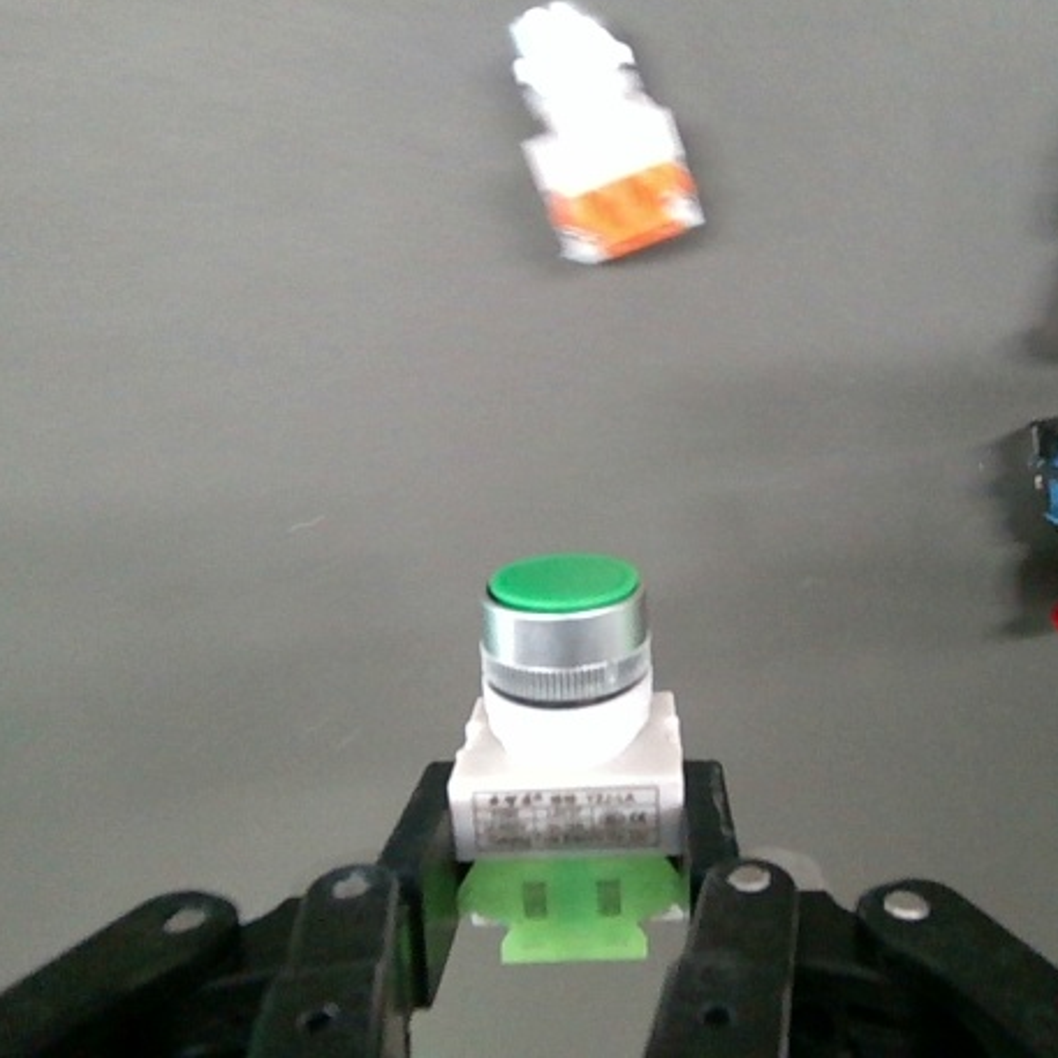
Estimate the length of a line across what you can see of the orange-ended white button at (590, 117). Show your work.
Real span ≈ 7.6 cm
Edge pixels: (549, 5), (640, 248)
Span in the image = √((640 - 549)² + (248 - 5)²) = 259 px
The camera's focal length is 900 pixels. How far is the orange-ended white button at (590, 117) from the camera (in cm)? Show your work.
Distance from the camera = focal length × real span / span in the image = 900 × 7.6 / 259 = 26.4 cm
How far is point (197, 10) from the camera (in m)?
0.259
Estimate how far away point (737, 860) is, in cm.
12.3
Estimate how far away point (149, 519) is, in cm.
31.0
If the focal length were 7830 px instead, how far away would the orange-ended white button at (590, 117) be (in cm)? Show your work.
Distance from the camera = focal length × real span / span in the image = 7830 × 7.6 / 259 = 229.8 cm
